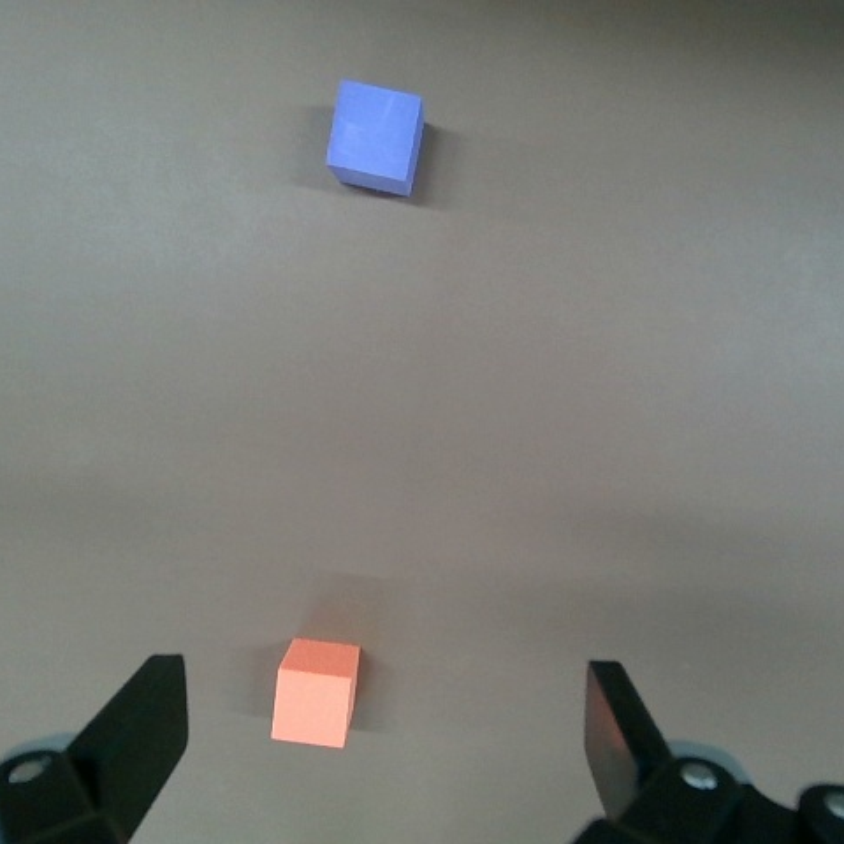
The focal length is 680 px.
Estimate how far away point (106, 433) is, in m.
0.582
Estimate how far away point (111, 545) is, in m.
0.597
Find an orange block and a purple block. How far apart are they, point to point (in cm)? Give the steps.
Orange block: pixel (313, 691), depth ≈ 55.6 cm
Purple block: pixel (377, 134), depth ≈ 49.1 cm
Difference in the image plane ≈ 43.3 cm
Depth difference = 55.6 − 49.1 = 6.5 cm
Straight-line distance = √(difference in the image plane² + depth difference²) = √(43.3² + 6.5²) = 43.8 cm
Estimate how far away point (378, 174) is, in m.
0.498
